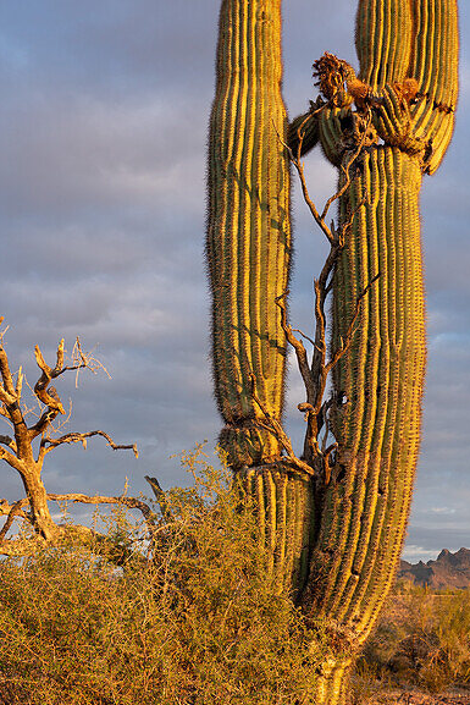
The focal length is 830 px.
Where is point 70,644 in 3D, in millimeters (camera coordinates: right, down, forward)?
(-983, 1749, 4973)

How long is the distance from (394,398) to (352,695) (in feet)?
25.3

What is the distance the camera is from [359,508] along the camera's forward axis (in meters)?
7.03

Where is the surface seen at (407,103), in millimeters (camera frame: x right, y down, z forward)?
(1720, -2478, 8251)

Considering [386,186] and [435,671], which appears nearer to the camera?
[386,186]

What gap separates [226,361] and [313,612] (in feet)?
7.67

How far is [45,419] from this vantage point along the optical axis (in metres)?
6.81

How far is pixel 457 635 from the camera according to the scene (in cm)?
1611

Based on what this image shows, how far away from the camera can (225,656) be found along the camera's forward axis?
5183 millimetres

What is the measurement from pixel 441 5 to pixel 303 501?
5726 mm

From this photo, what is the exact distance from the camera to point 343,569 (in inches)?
273

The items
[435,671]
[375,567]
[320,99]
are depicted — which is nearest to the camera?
[375,567]

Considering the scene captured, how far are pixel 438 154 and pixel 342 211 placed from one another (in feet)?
4.70

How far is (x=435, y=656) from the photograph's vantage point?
15.8 m

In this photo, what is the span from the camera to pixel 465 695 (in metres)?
14.3

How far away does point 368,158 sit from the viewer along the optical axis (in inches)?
318

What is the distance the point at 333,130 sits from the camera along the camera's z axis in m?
8.18

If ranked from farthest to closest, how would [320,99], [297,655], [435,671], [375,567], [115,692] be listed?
1. [435,671]
2. [320,99]
3. [375,567]
4. [297,655]
5. [115,692]

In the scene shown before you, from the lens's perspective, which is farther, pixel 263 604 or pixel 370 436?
pixel 370 436

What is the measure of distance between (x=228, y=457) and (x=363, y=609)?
175cm

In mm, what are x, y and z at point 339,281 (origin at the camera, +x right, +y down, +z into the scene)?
(998, -668, 7814)

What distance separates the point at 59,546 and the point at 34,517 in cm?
95

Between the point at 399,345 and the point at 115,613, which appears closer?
the point at 115,613
